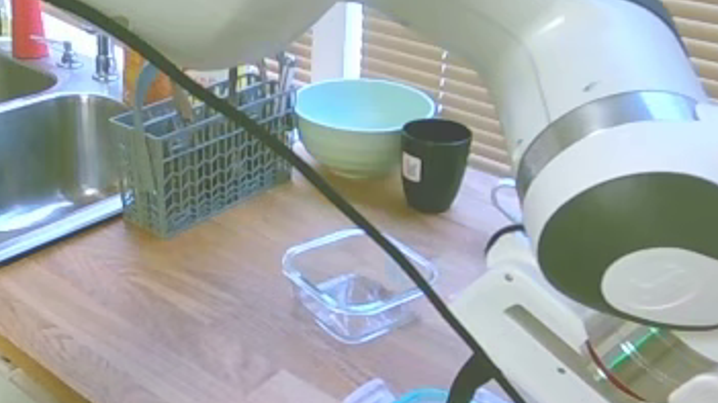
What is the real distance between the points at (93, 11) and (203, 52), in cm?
3.7
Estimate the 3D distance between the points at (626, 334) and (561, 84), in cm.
14.2
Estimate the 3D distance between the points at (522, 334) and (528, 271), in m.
0.045
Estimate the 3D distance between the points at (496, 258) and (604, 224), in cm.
17.0
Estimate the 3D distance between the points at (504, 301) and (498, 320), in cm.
1.5
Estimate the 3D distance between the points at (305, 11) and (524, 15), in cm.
17.2
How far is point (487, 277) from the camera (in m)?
0.486
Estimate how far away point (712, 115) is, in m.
0.329
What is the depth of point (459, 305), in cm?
50.9
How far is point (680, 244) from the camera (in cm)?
31.2
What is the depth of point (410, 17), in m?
0.378
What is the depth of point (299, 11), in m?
0.256
